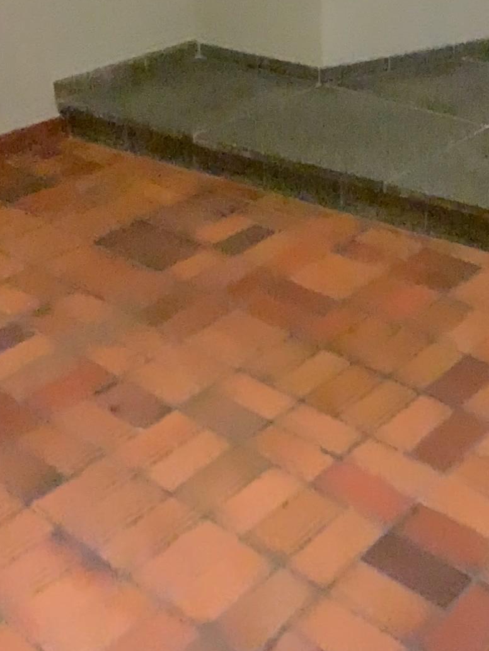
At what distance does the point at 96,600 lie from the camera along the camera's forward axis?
6.15ft

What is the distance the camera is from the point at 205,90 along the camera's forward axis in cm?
373

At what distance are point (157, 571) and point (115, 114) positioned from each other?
2.19m

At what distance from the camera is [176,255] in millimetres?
2964

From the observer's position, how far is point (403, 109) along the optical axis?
349 centimetres

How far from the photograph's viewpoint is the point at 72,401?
2.40 meters

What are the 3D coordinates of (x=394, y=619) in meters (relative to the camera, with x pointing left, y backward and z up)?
(-0.27, -1.79, -0.52)

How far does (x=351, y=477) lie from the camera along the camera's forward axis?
83.6 inches

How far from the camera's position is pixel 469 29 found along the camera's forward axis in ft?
12.9

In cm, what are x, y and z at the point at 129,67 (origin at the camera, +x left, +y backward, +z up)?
(45, -390, 101)

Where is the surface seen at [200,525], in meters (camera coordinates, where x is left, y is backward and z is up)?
(0.09, -2.03, -0.39)

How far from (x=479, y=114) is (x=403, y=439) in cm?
163

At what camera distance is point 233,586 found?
1886mm

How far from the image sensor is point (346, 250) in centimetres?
293
